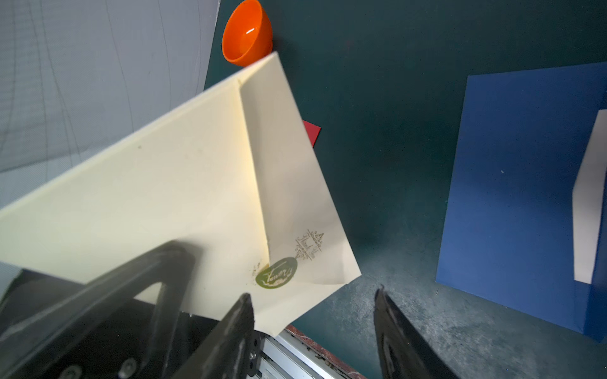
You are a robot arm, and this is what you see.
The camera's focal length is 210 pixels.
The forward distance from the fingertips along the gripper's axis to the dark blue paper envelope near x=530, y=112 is 6.1 inches.
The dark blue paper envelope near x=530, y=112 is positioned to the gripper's right.
